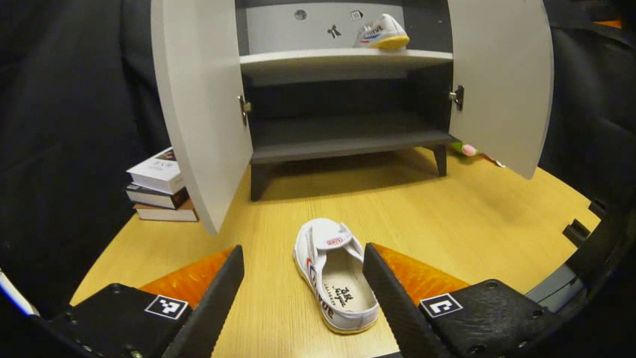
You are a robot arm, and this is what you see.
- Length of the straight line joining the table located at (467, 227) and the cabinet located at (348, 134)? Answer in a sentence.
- A straight line from the table located at (467, 227) to the cabinet located at (348, 134) would be 32.3 centimeters long.
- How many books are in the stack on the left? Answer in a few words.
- Three books
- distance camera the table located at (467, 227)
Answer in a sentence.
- The table located at (467, 227) sits 36.3 centimeters from the camera.
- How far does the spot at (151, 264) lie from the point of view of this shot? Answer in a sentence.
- The distance from the camera to the spot at (151, 264) is 32.6 centimeters.
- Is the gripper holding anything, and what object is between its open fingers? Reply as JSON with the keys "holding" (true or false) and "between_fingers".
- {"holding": false, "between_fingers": "white shoe"}
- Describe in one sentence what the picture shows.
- A wide-angle view from a gripper shows a white shoe on a wooden surface in front of a small open cabinet with another shoe on its shelf, with a stack of books to the left.
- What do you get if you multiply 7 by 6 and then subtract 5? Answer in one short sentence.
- The result is 37.
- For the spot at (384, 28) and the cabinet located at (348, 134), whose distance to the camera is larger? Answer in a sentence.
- Of the two, the spot at (384, 28) and the cabinet located at (348, 134), the farther is the cabinet located at (348, 134).
